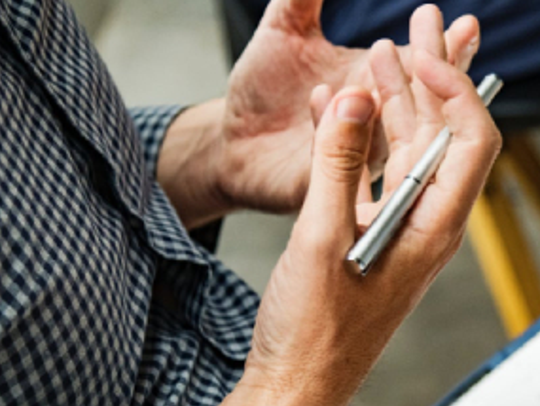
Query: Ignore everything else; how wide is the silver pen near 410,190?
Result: 0.4 in.
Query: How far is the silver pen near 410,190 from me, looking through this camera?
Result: 30.5 in.
